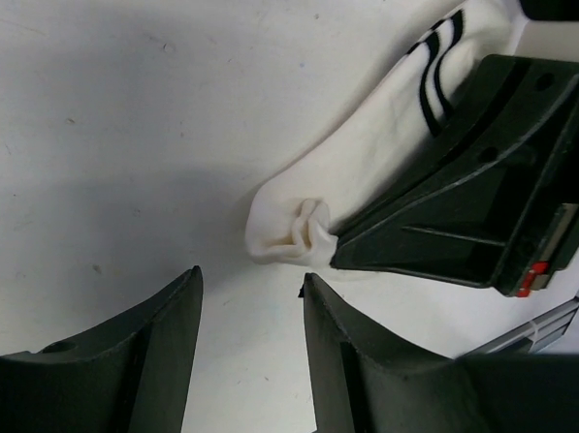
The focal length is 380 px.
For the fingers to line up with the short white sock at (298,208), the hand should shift 0.8 in to the right.
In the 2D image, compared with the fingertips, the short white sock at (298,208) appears higher.
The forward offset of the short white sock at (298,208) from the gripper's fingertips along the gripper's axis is 1.4 in.
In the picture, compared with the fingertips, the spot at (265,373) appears lower.
